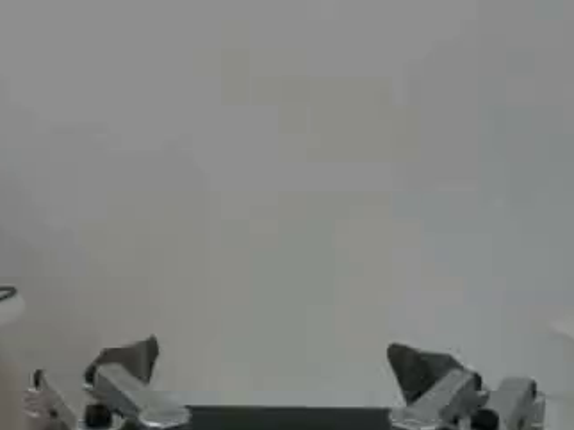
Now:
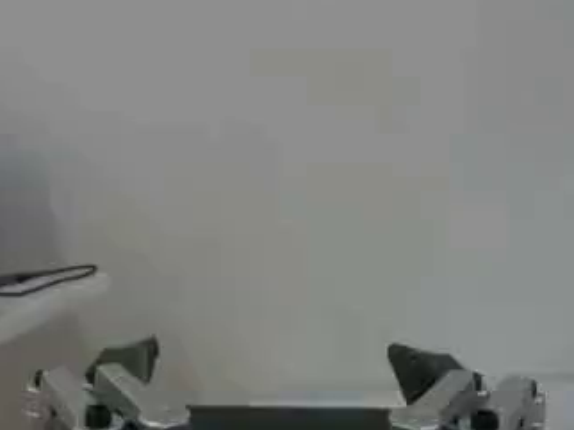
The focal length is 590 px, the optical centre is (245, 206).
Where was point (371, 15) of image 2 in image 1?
[301, 44]
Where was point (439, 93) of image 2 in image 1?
[365, 124]
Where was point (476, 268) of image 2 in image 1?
[397, 296]
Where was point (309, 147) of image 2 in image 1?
[237, 171]
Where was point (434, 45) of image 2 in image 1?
[360, 76]
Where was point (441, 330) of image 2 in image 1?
[362, 357]
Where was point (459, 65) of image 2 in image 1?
[384, 97]
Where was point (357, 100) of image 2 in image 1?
[285, 127]
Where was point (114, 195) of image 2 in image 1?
[38, 214]
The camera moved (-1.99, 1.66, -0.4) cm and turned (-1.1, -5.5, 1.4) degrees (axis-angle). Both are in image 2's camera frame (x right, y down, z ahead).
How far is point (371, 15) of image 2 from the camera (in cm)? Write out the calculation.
Same point in image 1: (301, 44)
Lens distortion: small
Without the rotation = (301, 44) rotated by (1.1, 5.5, -1.4) degrees = (355, 27)
Shift in x = 355 - 371 = -16 px
Pixels from centre = 355 - 245 = 110 px
Depth = (focal length * move right - pixels from centre * move ahead) / shift = (590 * (-1.99) - 110 * (-0.4)) / (-16) = (-1174.1 - (-44)) / (-16) = -1130.1 / (-16) = 70.6 cm
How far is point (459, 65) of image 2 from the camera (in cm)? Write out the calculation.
Same point in image 1: (384, 97)
Lens distortion: small
Without the rotation = (384, 97) rotated by (1.1, 5.5, -1.4) degrees = (443, 78)
Shift in x = 443 - 459 = -16 px
Pixels from centre = 443 - 245 = 198 px
Depth = (focal length * move right - pixels from centre * move ahead) / shift = (590 * (-1.99) - 198 * (-0.4)) / (-16) = (-1174.1 - (-79.2)) / (-16) = -1094.9 / (-16) = 68.4 cm
